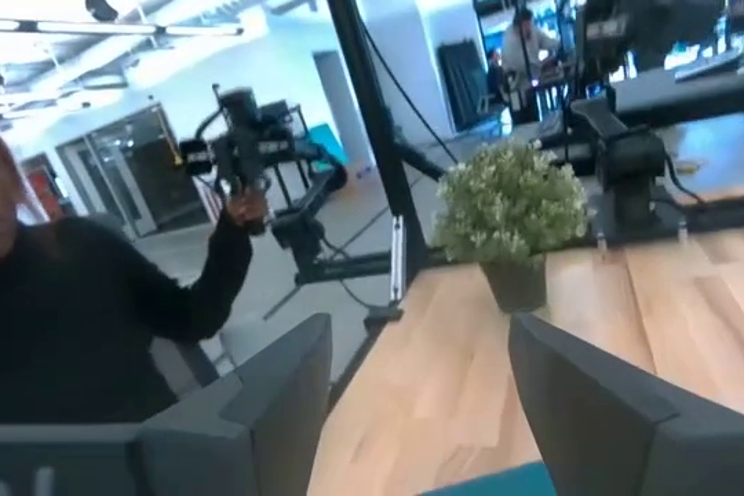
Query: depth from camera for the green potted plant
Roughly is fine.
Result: ~50 cm.
